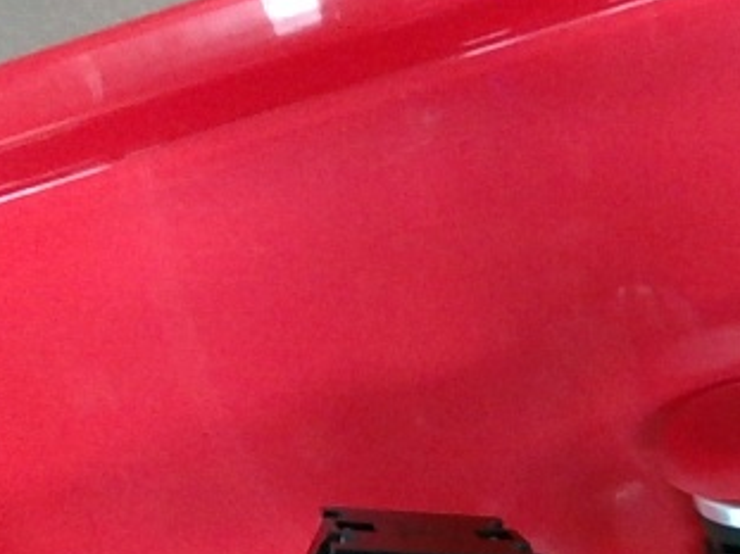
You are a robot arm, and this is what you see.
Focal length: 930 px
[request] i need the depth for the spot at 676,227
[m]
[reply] approximately 0.204 meters
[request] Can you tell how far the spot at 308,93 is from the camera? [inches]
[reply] approximately 8.0 inches
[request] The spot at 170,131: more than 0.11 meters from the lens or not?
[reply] yes
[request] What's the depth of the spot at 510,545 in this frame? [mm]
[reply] approximately 158 millimeters
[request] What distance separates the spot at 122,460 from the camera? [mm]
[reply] approximately 243 millimeters
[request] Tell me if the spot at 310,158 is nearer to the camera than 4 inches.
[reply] no
